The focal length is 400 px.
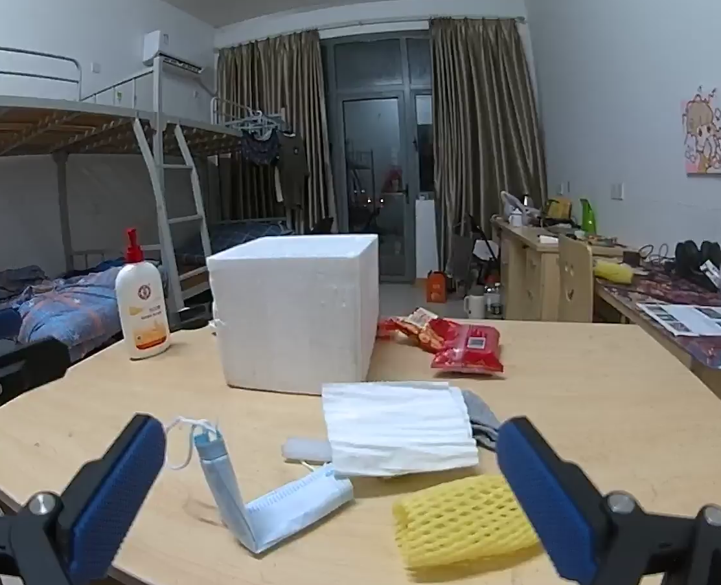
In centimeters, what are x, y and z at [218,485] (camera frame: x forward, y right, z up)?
(20.9, -8.4, -11.7)

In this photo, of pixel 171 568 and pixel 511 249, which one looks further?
pixel 511 249

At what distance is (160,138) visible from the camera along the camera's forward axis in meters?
1.882

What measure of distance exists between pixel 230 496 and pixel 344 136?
4094 millimetres

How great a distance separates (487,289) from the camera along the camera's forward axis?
291.8 centimetres

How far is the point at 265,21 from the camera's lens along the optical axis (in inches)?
140.72

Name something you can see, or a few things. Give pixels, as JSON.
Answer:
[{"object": "yellow foam net", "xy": [464, 520]}]

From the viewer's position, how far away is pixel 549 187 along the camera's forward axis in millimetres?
3289

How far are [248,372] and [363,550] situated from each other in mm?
272

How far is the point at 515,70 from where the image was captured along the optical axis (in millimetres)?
3215

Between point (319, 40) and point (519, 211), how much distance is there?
270.3 centimetres

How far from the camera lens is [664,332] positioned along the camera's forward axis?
1.863 feet

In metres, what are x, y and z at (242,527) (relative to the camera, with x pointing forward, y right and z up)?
(0.213, -0.073, -0.150)

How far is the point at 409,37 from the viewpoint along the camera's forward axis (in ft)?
11.511

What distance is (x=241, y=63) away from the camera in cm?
372.1

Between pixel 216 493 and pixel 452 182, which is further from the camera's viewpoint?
pixel 452 182

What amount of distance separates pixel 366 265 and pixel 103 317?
139.2cm

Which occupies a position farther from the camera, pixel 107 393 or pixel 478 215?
pixel 478 215
